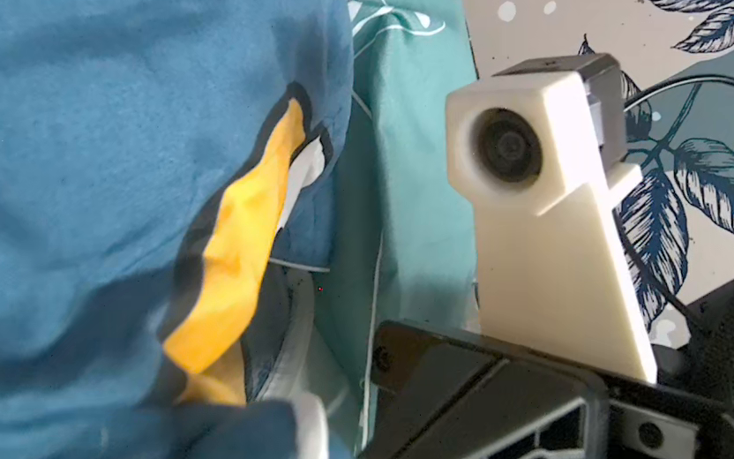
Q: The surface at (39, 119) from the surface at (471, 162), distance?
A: 0.102 meters
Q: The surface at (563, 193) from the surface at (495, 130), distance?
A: 0.021 meters
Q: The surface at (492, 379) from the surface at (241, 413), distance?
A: 0.071 meters
